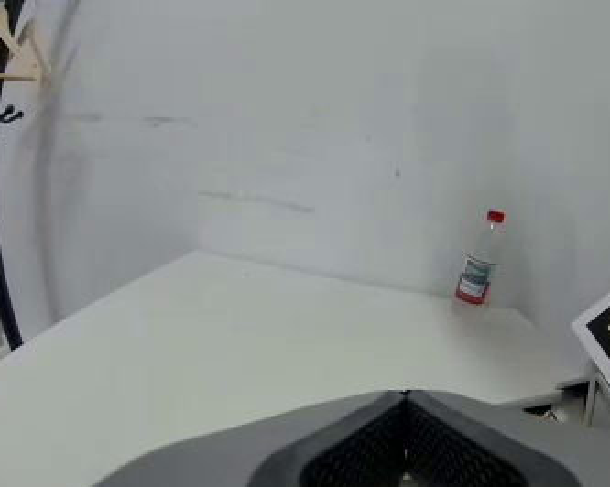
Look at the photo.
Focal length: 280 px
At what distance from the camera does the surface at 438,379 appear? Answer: Estimated at 32.8cm.
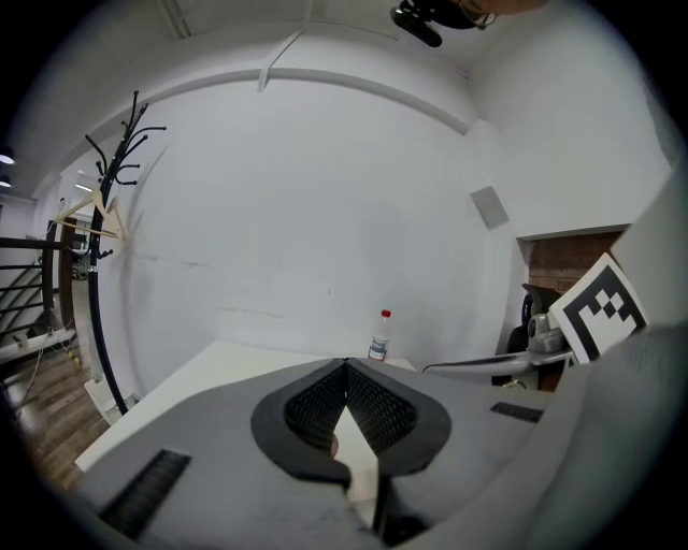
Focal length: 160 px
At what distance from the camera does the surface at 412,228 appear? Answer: Estimated at 68.6cm.
